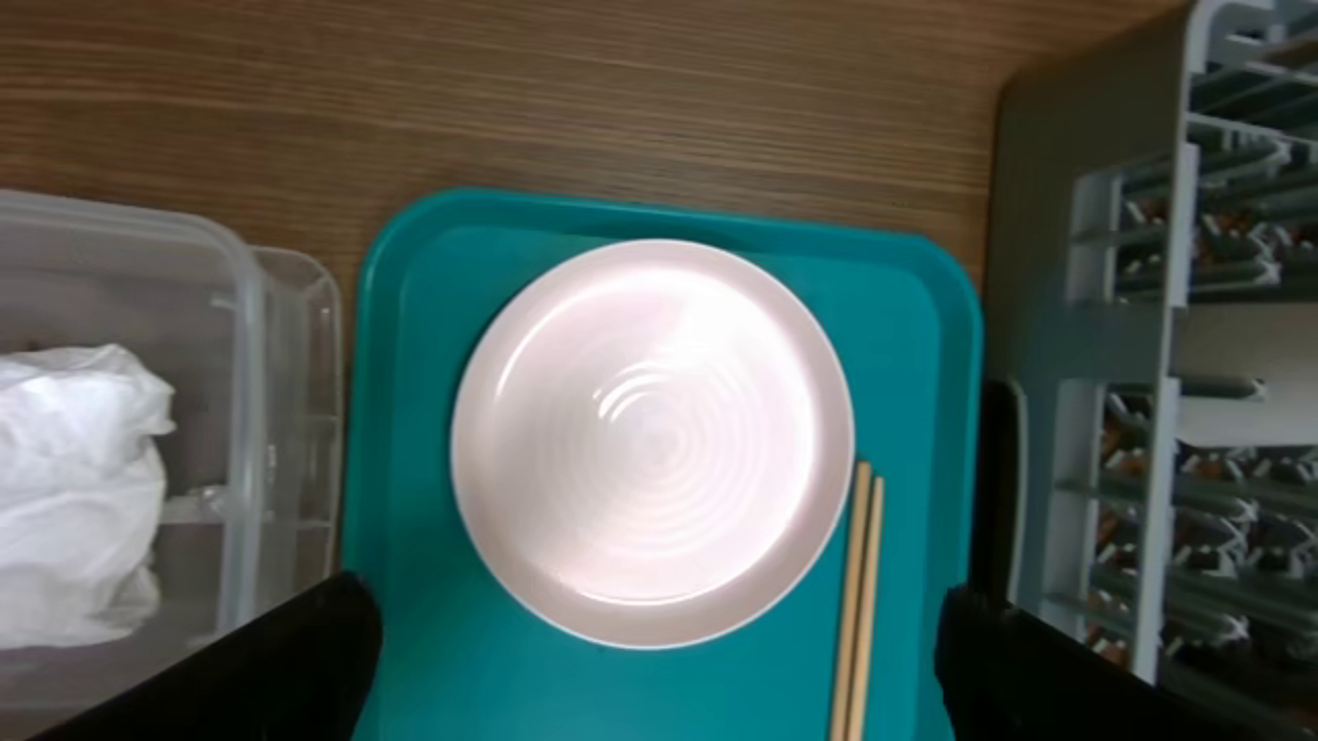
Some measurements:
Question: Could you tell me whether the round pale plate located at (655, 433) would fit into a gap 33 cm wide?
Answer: yes

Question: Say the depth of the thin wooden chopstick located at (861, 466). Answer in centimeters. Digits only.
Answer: 34.1

